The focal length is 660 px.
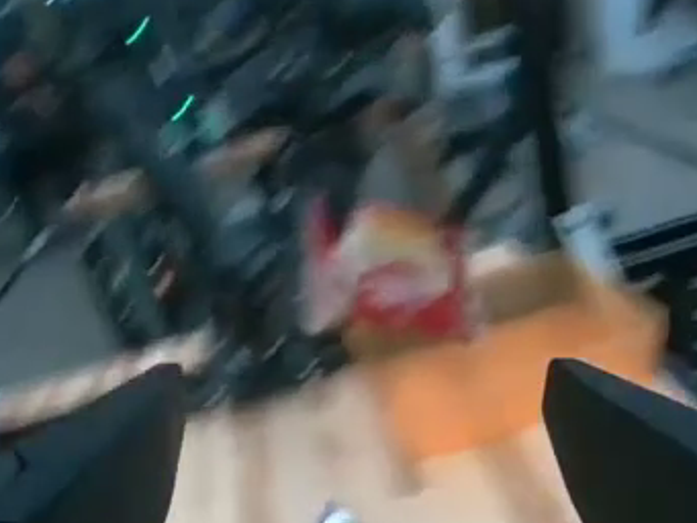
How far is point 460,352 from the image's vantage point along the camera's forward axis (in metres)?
0.718

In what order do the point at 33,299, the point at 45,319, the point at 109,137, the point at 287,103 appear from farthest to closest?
the point at 33,299 → the point at 45,319 → the point at 109,137 → the point at 287,103

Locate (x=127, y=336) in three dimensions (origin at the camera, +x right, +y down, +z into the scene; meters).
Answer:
(-0.851, 0.287, 2.498)

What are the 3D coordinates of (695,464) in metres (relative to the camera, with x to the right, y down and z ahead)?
(0.038, 0.022, 0.073)

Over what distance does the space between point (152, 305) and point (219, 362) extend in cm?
152.2

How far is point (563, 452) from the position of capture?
0.336 feet

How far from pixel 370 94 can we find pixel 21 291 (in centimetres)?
403.1

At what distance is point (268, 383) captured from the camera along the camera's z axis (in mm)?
745

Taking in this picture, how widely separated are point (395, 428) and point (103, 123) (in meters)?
0.397

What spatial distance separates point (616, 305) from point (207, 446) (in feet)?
1.427

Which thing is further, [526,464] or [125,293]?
[125,293]

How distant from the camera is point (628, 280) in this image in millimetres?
772

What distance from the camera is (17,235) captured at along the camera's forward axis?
4.598m

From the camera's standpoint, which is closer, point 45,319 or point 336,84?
point 336,84

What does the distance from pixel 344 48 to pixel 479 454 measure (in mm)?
360

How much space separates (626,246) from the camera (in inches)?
31.44

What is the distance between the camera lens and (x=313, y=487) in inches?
23.44

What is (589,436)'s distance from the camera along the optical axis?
9.4cm

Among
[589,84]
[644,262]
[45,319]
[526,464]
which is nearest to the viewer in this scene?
[526,464]

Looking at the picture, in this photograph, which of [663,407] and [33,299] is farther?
[33,299]

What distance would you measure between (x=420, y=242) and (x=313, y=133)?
0.394 ft

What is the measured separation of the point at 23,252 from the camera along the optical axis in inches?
182.22

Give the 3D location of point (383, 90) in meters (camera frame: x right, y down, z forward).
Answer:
(0.024, -0.122, 0.477)
